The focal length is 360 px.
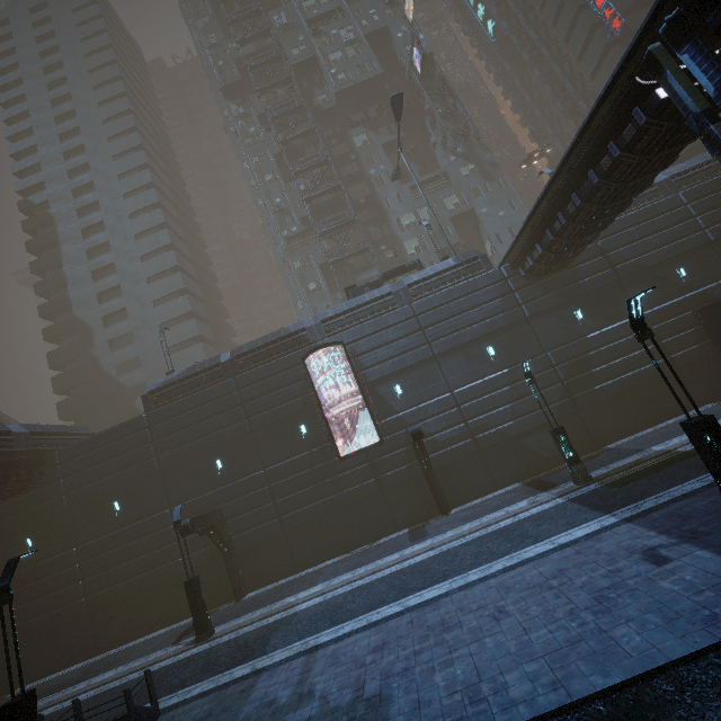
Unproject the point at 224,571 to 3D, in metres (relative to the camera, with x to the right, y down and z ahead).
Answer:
(-7.68, 11.96, 20.41)

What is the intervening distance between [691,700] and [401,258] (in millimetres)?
36949

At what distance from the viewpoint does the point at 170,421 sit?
2233cm

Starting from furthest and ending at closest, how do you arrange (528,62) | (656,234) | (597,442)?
(528,62)
(656,234)
(597,442)

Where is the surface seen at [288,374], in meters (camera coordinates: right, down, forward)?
(-4.42, 0.87, 22.27)

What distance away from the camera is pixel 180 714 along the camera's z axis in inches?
396

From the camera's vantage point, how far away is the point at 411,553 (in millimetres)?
15414

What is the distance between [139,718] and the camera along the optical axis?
9.86m

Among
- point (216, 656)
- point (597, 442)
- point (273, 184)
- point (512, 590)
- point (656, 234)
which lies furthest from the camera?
point (273, 184)

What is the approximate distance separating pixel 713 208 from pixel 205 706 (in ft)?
113

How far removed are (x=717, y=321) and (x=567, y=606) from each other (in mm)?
20458

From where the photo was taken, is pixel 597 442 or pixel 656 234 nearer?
pixel 597 442

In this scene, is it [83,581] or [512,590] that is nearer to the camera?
[512,590]

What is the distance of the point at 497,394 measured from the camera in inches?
822

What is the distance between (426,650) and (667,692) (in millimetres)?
4628

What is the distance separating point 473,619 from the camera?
8.88 meters

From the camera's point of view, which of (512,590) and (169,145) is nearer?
(512,590)

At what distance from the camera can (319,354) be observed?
22.4 m

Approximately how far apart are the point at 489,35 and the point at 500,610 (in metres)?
70.5

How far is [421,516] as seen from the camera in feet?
65.9

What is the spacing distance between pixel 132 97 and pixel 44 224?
2108 cm

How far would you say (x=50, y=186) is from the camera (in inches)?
1767

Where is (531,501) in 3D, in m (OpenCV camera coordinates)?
(7.51, 6.22, 15.86)
